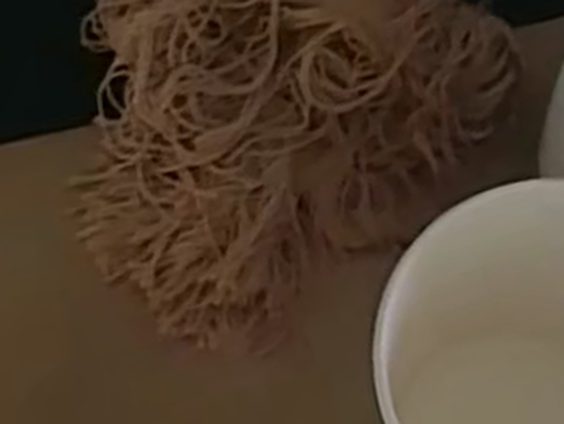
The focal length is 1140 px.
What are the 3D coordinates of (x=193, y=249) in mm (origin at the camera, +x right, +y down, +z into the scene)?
(-47, 20, 600)

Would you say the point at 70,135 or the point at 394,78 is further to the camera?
the point at 70,135

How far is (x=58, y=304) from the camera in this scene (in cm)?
60.8

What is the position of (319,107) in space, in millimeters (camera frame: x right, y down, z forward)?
(20, -55, 600)

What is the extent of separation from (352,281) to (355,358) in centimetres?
4.4

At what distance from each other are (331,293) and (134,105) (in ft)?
0.482

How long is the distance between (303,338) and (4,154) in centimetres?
20.4

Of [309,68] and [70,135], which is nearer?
[309,68]

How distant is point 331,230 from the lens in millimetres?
617

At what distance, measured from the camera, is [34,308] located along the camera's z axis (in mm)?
609

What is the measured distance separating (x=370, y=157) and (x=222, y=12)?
4.40 inches

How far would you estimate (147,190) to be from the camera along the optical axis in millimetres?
613

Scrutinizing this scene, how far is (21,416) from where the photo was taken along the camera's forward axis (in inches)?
23.30

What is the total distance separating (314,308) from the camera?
604 mm

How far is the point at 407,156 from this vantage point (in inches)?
24.40

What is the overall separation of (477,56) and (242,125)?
0.420 feet

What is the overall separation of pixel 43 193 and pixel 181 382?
0.136 meters

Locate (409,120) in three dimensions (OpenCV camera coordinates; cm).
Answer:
(6.7, -4.8, 61.1)

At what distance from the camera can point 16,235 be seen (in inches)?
24.63

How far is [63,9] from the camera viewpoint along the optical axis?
701 millimetres
